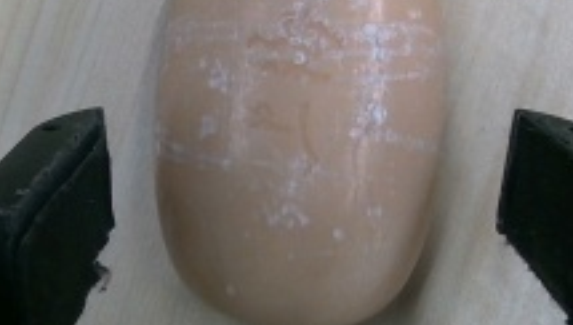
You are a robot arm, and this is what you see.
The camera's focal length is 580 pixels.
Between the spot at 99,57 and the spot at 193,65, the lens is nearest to the spot at 193,65.
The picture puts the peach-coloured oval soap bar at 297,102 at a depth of 10.8 cm.
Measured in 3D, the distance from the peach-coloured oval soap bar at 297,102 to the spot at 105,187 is 3.8 cm.
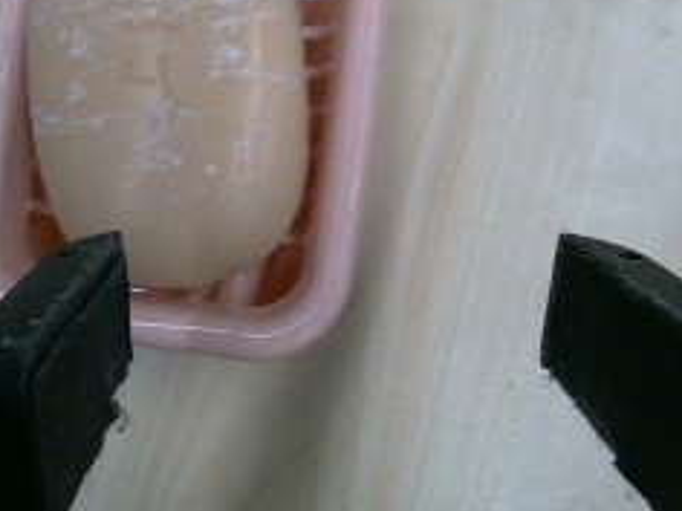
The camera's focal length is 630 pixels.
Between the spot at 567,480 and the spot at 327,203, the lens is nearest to the spot at 327,203.
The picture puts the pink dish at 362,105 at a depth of 13.1 cm.
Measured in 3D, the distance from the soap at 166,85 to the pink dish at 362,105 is 4.1 cm.
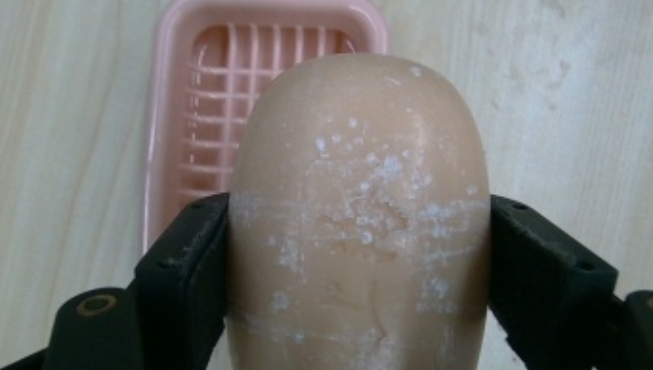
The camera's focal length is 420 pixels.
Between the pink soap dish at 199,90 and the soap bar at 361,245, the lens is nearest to the soap bar.
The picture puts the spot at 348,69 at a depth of 8.3 cm.
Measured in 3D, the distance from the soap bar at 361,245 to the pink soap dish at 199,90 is 11.6 cm.
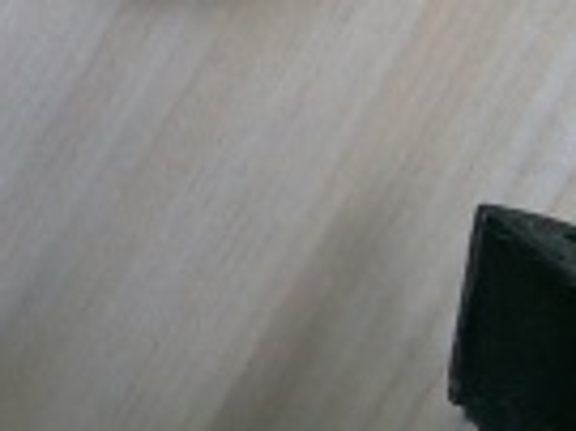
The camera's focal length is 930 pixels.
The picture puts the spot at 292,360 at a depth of 13.1 cm.
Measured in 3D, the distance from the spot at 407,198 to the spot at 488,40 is 2.6 cm.
